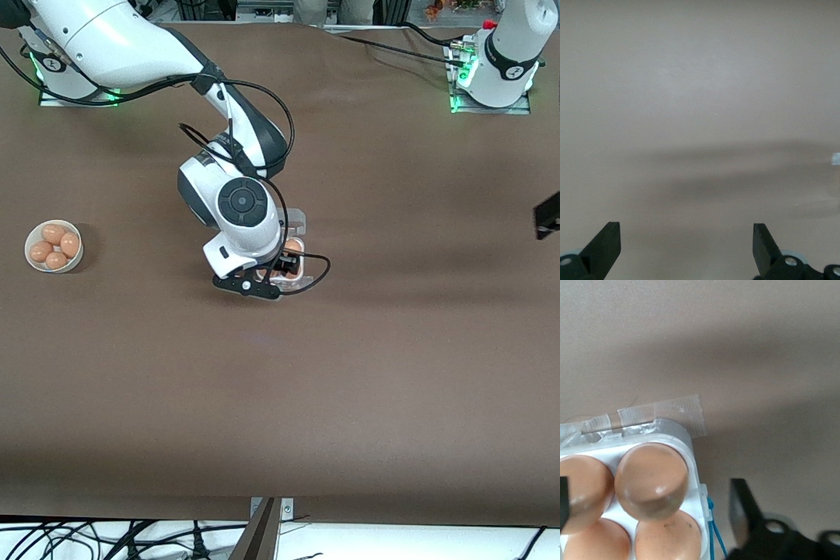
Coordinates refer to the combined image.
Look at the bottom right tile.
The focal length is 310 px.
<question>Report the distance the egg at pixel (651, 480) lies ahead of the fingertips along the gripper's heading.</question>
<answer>About 0.006 meters.</answer>
